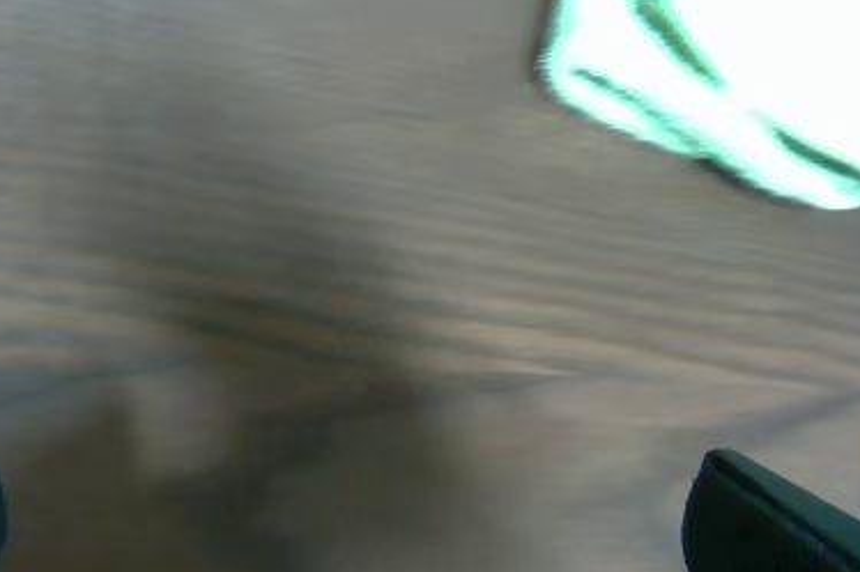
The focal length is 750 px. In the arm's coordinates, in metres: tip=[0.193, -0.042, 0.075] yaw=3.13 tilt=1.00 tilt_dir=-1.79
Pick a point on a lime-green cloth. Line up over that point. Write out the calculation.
Lime-green cloth: at (753, 44)
Where the gripper would land: (217, 551)
Error right in the picture ~ 0.201 m
Error up in the picture ~ 0.196 m
Picture right, in the arm's axes = (cos(yaw), sin(yaw)) = (cos(3.13), sin(3.13)) = (-1.000, 0.012)
Picture up, in the arm's axes = (-sin(yaw), cos(yaw)) = (-0.012, -1.000)
Move = error right * picture right + error up * picture up = 0.201 * (-1.000, 0.012) + 0.196 * (-0.012, -1.000) = (-0.203, -0.194) m
New position = tip + move = (0.193, -0.042) + (-0.203, -0.194) = (-0.010, -0.236) m
Length of the move = sqrt((-0.203)**2 + (-0.194)**2) = 0.281 m
Lined up already (within 0.02 m)? 0.281 >= 0.02, so no
